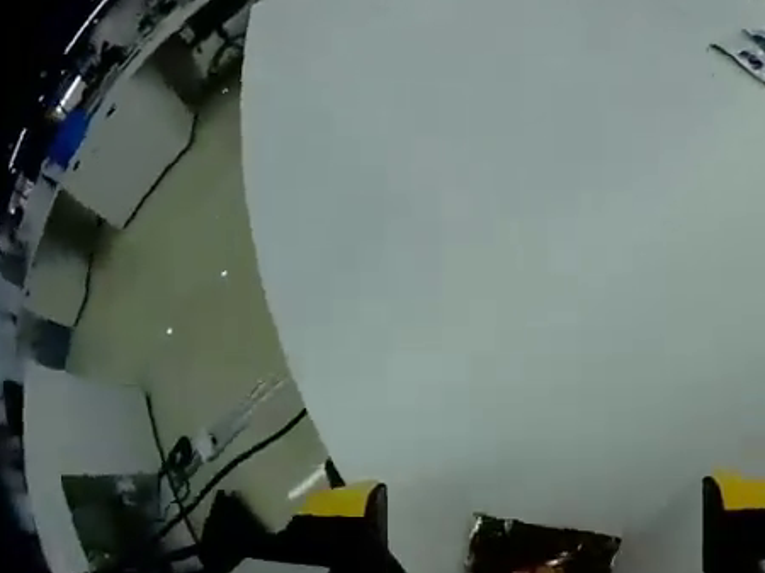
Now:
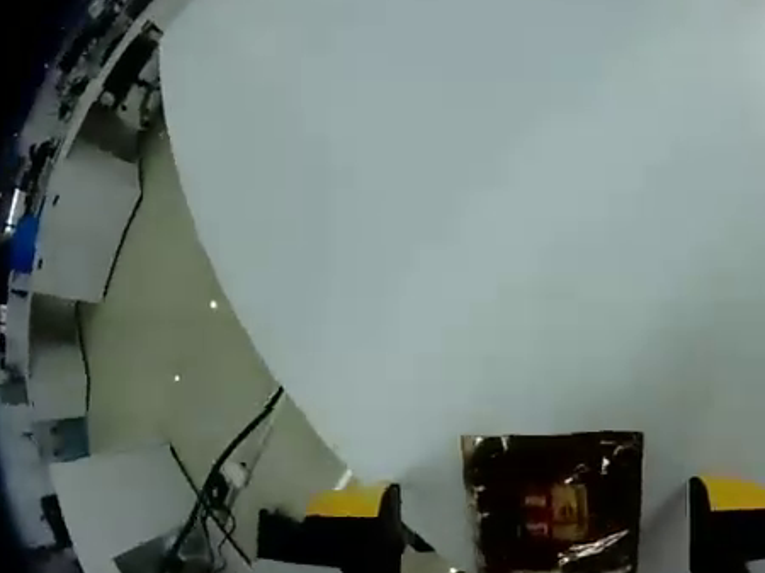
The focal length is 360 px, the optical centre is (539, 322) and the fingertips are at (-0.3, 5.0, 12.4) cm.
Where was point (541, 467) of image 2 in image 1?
[532, 548]
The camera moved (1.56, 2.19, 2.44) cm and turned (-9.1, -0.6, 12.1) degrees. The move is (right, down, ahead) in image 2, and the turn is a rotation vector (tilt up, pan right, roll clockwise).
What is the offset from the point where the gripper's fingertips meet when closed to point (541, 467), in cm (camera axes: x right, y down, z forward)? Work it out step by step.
In image 1: (532, 548)
Lens distortion: too large to triangulate
Depth by eye ≈ 12.2 cm
Right of the camera ≈ 0.1 cm
Down from the camera ≈ 5.2 cm
From the fingertips = (right, down, depth) − fingertips = (0.1, 5.2, 12.2) − (-0.3, 5.0, 12.4) = (0.4, 0.2, -0.2) cm
Would the fingertips close on that exact spot? yes
